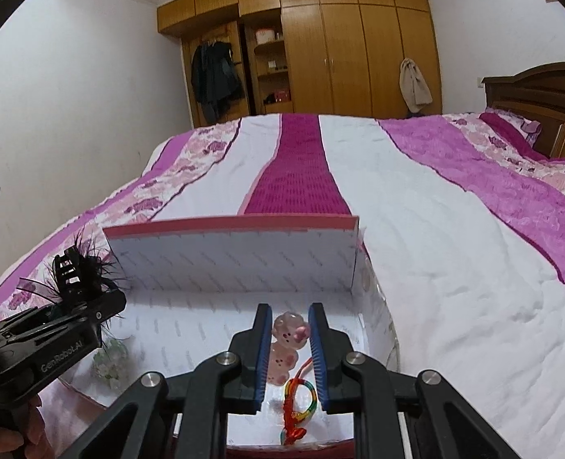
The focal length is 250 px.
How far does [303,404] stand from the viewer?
5.39 inches

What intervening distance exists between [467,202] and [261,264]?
0.391m

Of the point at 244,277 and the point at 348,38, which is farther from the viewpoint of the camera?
the point at 348,38

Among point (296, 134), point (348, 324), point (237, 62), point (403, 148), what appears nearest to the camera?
point (348, 324)

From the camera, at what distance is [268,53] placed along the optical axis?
7.950ft

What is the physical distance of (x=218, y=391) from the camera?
0.058 meters

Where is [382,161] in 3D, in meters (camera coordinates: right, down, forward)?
(0.292, -0.204, 0.681)

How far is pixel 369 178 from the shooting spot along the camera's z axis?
1.770 ft

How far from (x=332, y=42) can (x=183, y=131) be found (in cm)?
200.4

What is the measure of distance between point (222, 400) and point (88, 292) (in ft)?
0.543

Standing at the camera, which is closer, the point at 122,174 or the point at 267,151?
the point at 267,151

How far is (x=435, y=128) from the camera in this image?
0.929 metres

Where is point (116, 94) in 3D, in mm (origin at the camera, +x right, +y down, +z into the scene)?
(-1466, -1225, 1640)

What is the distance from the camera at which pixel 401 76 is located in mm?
1959

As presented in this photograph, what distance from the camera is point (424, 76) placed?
76.09 inches

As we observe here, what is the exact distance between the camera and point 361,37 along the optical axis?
1864mm

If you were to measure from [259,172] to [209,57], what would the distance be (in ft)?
8.657
